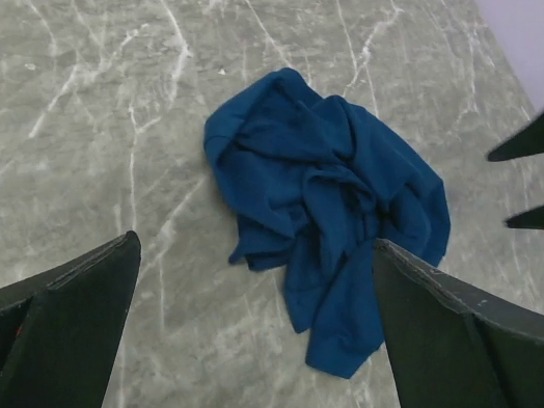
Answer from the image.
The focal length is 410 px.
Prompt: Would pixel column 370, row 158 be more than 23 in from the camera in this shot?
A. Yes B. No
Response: B

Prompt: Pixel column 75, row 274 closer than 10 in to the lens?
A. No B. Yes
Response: B

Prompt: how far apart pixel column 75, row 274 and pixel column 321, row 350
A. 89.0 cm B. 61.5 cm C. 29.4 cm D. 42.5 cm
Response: C

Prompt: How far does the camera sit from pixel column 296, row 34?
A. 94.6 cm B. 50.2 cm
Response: B

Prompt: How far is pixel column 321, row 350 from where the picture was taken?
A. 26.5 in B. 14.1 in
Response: B

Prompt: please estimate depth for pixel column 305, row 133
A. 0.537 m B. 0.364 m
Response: B

